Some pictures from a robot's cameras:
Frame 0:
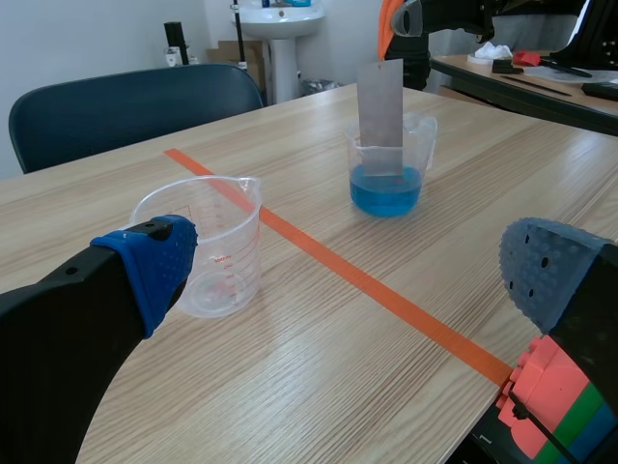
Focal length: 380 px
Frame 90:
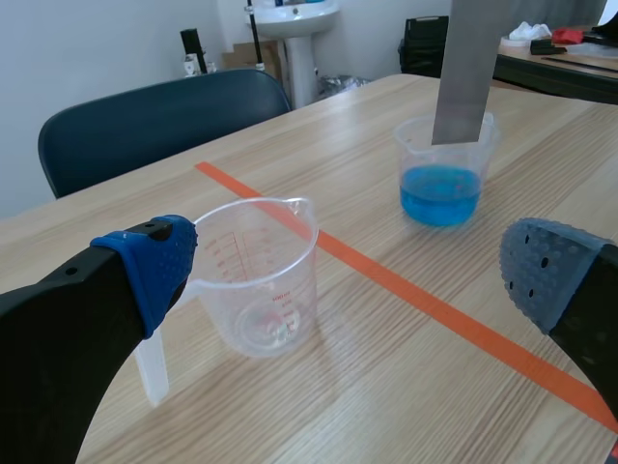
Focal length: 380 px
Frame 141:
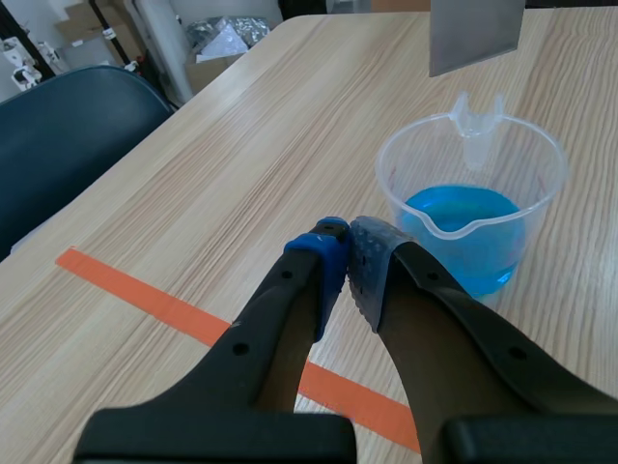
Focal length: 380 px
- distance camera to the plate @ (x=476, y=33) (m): 0.181
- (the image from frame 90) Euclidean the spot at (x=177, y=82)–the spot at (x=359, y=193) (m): 0.438
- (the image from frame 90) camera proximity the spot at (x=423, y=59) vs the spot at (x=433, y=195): spot at (x=433, y=195)
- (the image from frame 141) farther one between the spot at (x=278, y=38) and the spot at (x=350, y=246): spot at (x=278, y=38)
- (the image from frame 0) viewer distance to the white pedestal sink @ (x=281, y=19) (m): 2.302
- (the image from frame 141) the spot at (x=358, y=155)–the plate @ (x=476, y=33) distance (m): 0.185
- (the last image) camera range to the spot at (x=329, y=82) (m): 0.468
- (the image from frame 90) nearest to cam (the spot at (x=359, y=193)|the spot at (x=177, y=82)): spot at (x=359, y=193)
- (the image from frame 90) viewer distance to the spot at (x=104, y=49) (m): 1.745
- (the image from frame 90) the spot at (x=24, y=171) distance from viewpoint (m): 1.634
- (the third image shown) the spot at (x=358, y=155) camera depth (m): 0.361
